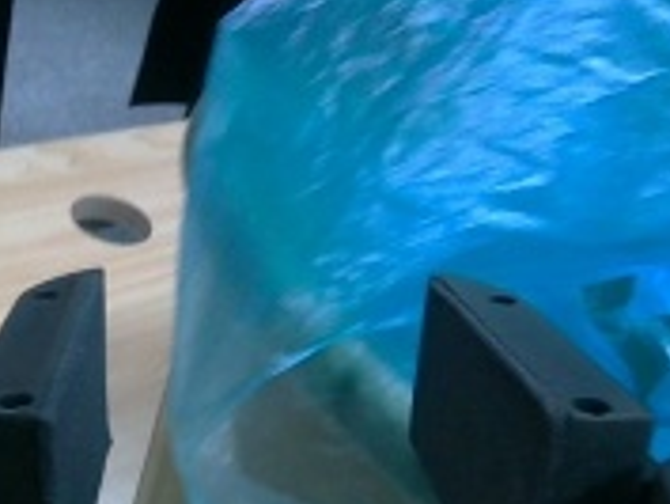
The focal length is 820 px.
Query: Give me the direct distance from the blue plastic bag at pixel [596, 217] to the spot at [452, 183].
Result: 1.0 in
Query: Between the spot at [35, 483] and the blue plastic bag at pixel [596, 217], which is nearer the lens?
Result: the spot at [35, 483]
Query: Range to the spot at [584, 248]?
Result: 6.0 in
